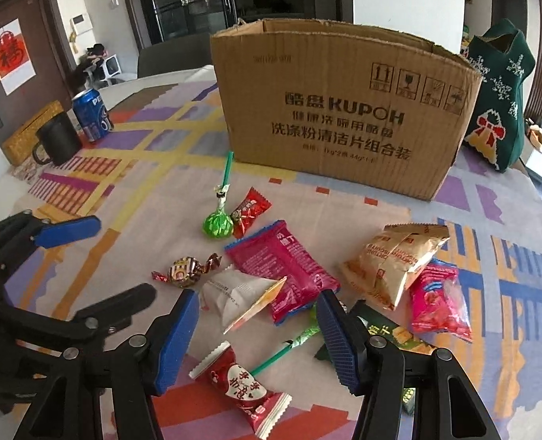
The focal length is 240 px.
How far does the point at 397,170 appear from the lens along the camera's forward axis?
213mm

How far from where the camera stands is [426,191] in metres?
0.21

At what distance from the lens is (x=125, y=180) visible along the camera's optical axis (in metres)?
0.29

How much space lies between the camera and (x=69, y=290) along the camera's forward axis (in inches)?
7.17

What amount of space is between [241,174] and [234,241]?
9.2 centimetres

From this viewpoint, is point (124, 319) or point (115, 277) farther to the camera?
point (115, 277)

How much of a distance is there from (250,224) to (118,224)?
15.4cm

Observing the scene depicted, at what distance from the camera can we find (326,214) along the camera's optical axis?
0.22 meters

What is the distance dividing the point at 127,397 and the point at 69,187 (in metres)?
0.41

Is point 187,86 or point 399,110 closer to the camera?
point 399,110

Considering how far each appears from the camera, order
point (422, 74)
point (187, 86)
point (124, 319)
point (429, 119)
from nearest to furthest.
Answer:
1. point (124, 319)
2. point (422, 74)
3. point (429, 119)
4. point (187, 86)

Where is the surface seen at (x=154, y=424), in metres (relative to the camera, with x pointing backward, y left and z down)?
(-0.040, 0.029, 0.052)

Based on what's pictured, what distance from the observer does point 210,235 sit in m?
0.20

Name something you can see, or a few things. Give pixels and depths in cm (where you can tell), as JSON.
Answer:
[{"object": "patterned tablecloth", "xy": [491, 208]}, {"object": "tan snack bag", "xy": [392, 264], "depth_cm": 14.2}, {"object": "white packet", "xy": [238, 291], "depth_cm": 13.9}, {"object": "black mug", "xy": [58, 143], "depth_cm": 33.8}, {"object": "small red candy", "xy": [250, 210], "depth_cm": 21.4}, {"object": "smaller pink bag", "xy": [440, 303], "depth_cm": 13.2}]

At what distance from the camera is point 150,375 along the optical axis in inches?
2.27

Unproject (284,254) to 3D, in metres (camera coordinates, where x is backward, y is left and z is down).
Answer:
(-0.182, -0.010, 0.026)

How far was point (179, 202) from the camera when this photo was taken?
249 millimetres

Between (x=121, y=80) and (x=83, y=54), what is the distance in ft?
1.92
